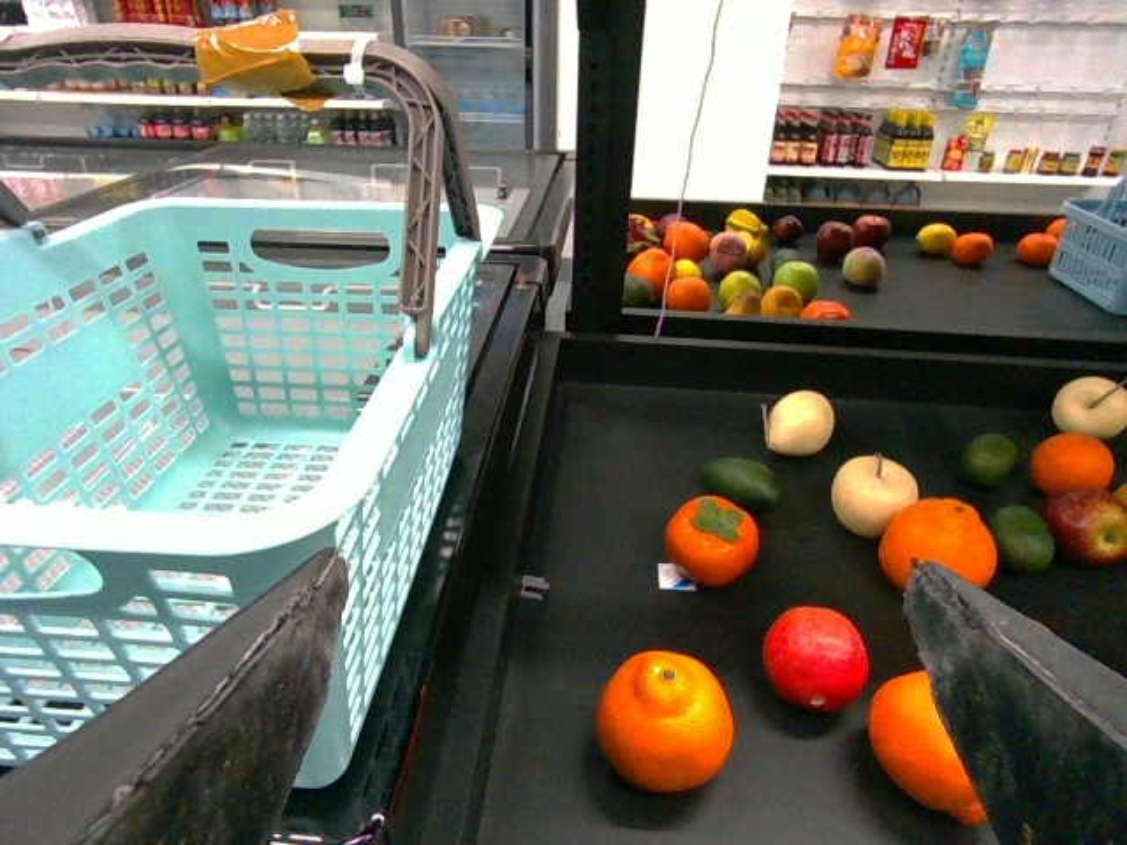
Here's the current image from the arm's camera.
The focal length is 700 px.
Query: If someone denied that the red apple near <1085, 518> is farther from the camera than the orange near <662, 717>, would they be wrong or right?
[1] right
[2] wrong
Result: 2
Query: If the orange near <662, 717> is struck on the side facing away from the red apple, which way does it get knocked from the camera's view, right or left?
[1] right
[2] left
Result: 1
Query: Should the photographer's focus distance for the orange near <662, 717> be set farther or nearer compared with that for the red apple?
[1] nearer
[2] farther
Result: 1
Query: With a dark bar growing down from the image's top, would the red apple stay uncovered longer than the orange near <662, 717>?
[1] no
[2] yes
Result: 1
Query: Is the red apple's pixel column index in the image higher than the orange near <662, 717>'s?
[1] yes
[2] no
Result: 1
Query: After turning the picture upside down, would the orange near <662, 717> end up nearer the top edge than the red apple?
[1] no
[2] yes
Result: 2
